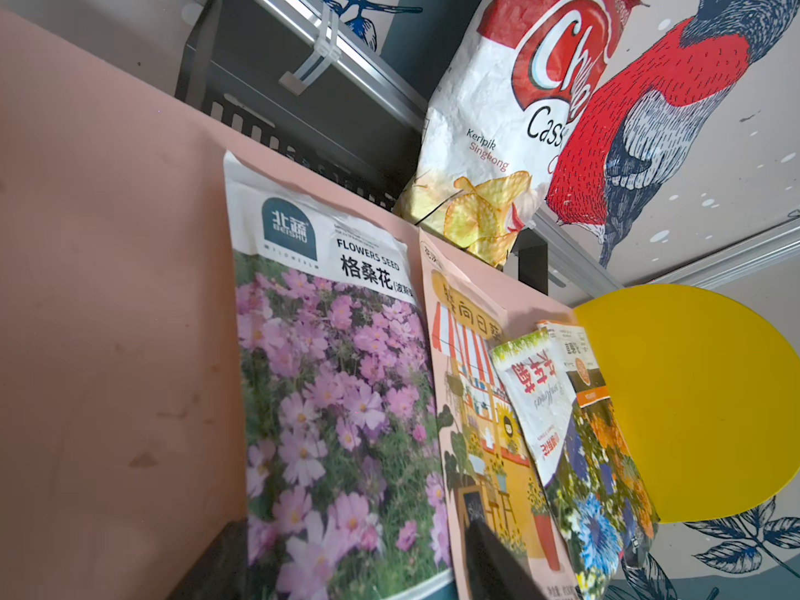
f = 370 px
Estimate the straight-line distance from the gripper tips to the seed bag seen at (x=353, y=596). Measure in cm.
2.3 centimetres
